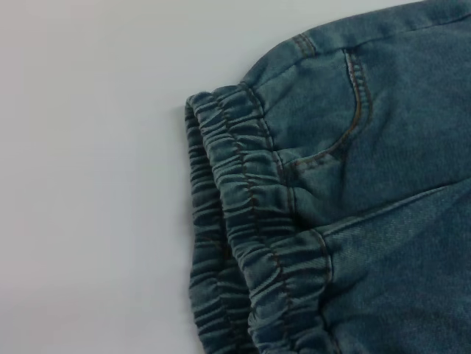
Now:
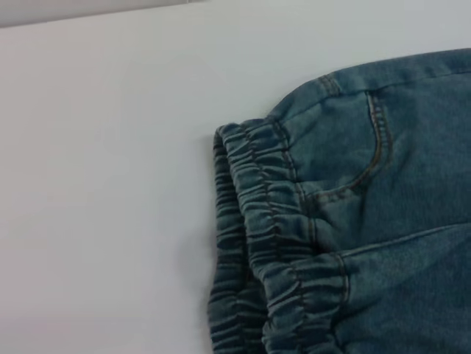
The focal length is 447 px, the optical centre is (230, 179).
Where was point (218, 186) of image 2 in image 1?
[191, 159]
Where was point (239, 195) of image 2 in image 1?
[213, 168]
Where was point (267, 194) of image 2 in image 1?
[243, 165]
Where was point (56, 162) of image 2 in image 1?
[18, 145]
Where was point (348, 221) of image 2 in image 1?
[329, 188]
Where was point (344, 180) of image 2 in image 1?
[323, 145]
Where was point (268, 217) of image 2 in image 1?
[245, 190]
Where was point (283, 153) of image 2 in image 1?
[258, 120]
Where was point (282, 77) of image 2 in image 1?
[255, 39]
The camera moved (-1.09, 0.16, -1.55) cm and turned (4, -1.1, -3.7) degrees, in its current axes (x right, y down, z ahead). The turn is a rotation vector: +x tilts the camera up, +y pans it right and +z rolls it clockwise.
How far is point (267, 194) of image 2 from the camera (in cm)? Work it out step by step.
Same point in image 1: (243, 165)
Lens distortion: small
Without the rotation = (243, 165) rotated by (-4, 1.1, 3.7) degrees = (251, 197)
Shift in x = 251 - 267 = -16 px
Pixels from centre = 251 - 230 = 21 px
Depth = (focal length * move right - pixels from centre * move ahead) / shift = (447 * (-1.09) - 21 * (-1.55)) / (-16) = (-487.23 - (-32.55)) / (-16) = -454.68 / (-16) = 28.4 cm
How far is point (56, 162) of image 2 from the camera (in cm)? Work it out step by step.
Same point in image 1: (18, 145)
Lens distortion: small
Without the rotation = (18, 145) rotated by (-4, 1.1, 3.7) degrees = (31, 163)
Shift in x = 31 - 56 = -25 px
Pixels from centre = 31 - 230 = -199 px
Depth = (focal length * move right - pixels from centre * move ahead) / shift = (447 * (-1.09) - (-199) * (-1.55)) / (-25) = (-487.23 - 308.45) / (-25) = -795.68 / (-25) = 31.8 cm
